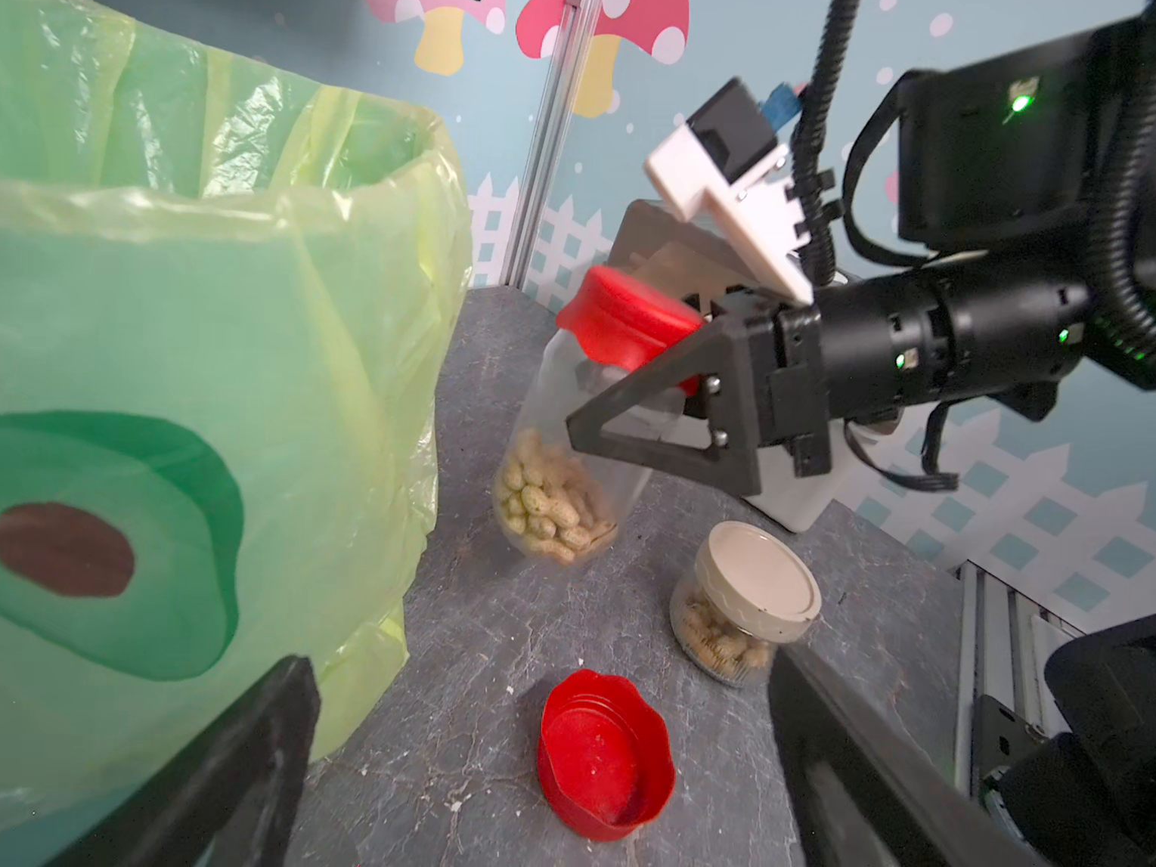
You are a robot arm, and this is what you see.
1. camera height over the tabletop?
288 millimetres.
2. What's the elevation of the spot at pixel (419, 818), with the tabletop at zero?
0 millimetres.
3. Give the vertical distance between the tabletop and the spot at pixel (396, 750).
0 millimetres.
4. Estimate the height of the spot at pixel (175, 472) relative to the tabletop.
223 millimetres.
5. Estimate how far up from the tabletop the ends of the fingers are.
199 millimetres.
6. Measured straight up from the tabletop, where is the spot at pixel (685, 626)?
18 millimetres.
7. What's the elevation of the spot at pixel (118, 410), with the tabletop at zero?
235 millimetres.
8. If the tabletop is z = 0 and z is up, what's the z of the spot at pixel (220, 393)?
236 millimetres.
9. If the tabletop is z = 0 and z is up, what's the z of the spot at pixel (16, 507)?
221 millimetres.
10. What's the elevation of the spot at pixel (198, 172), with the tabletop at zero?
214 millimetres.
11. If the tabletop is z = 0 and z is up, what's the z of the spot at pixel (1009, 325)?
267 millimetres.
